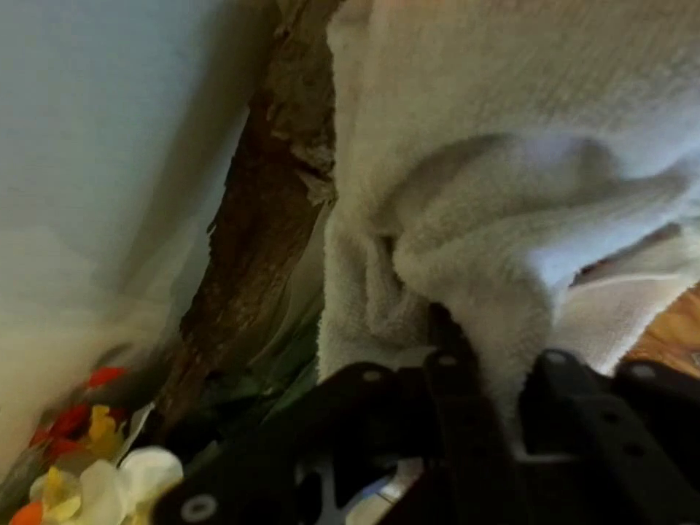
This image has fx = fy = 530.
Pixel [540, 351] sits 0.13 meters from the camera.
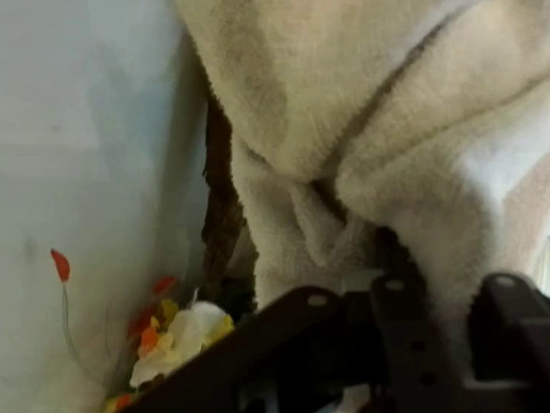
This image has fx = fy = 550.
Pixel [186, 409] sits 0.09 meters from the camera.
